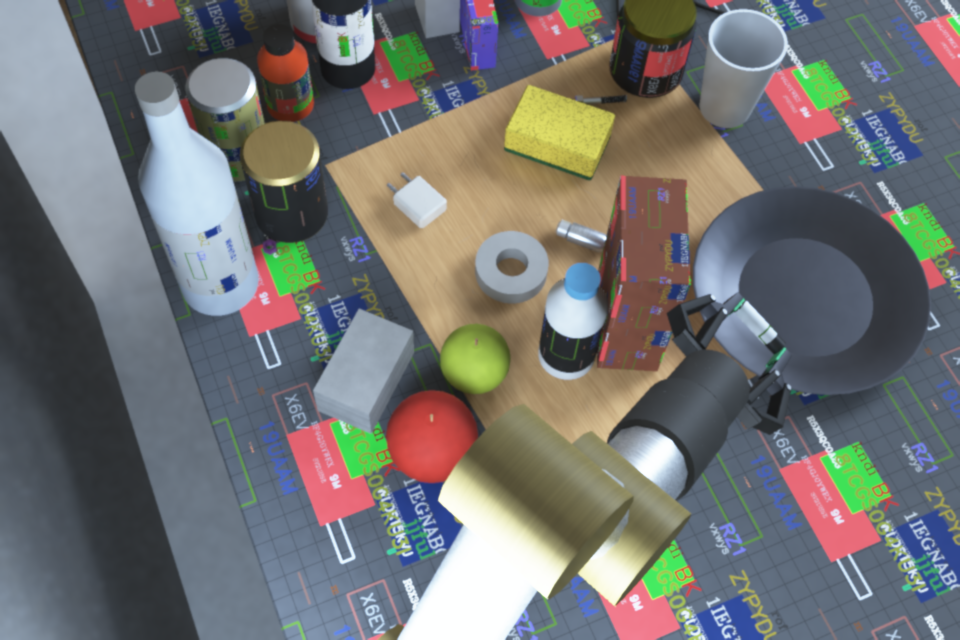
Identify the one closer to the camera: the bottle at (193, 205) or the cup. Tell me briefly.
Closer: the bottle

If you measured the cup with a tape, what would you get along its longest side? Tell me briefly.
0.12 m.

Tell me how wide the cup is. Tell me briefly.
Best guess: 0.07 m.

